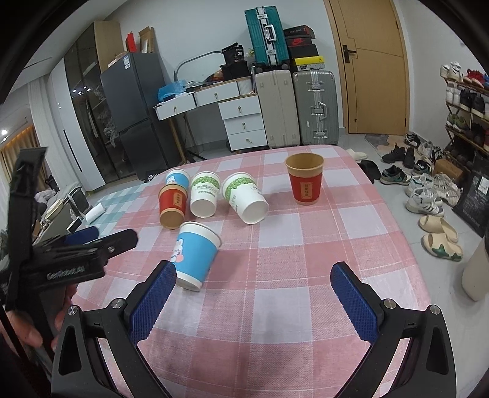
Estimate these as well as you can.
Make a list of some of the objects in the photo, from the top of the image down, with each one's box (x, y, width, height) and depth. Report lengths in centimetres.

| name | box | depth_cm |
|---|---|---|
| dark gray refrigerator | [101, 53, 80, 126] | 124.4 |
| silver suitcase | [293, 70, 46, 75] | 129.3 |
| silver suitcase | [255, 70, 45, 78] | 132.1 |
| blue plastic bag | [158, 80, 28, 22] | 152.6 |
| white drawer cabinet | [194, 81, 46, 26] | 138.0 |
| white drawer cabinet | [155, 93, 41, 27] | 142.1 |
| white drawer cabinet | [219, 96, 42, 24] | 145.3 |
| white drawer cabinet | [224, 114, 40, 21] | 154.9 |
| white drawer cabinet | [228, 129, 40, 22] | 167.0 |
| red brown paper cup | [285, 152, 39, 53] | 30.4 |
| blue paper cup | [165, 168, 25, 24] | 45.5 |
| green white paper cup | [190, 171, 31, 47] | 38.3 |
| green white paper cup | [222, 172, 47, 52] | 33.6 |
| red brown paper cup | [159, 184, 28, 45] | 37.6 |
| blue paper cup | [170, 222, 52, 69] | 25.0 |

